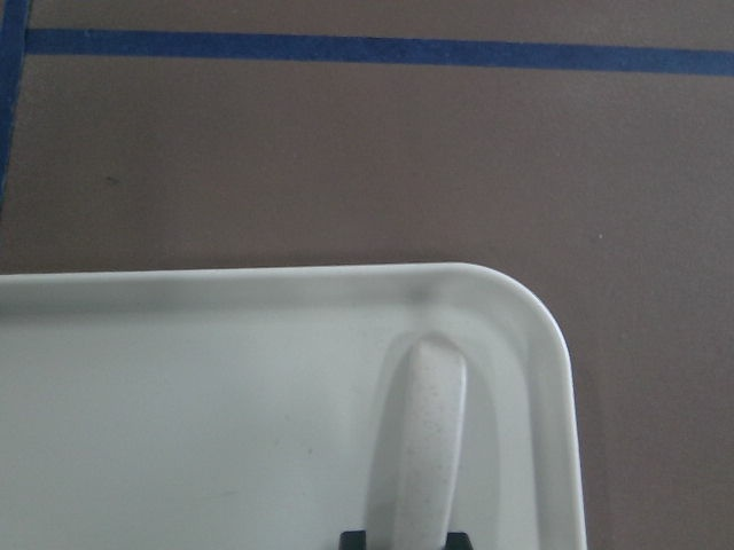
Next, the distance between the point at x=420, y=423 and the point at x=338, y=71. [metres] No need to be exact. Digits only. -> 0.12
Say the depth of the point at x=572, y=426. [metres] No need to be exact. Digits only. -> 0.16
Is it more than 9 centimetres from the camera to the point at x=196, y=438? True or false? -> true
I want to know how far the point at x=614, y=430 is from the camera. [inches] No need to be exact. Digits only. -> 7
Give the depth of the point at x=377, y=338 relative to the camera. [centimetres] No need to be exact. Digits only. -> 17
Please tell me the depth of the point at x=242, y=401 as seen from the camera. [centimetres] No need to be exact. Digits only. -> 17
